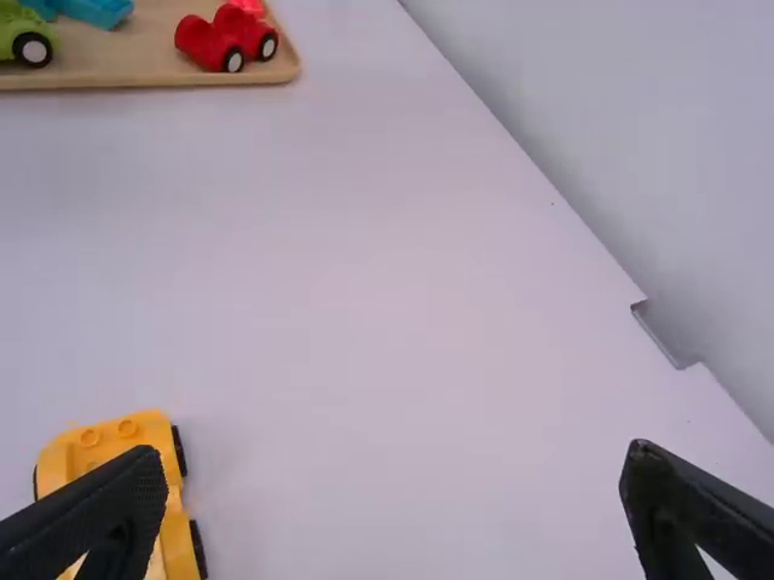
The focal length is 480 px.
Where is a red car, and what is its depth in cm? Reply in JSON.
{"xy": [237, 36], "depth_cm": 44.7}
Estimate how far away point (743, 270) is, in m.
0.370
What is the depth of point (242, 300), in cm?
31.5
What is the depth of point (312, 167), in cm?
40.8
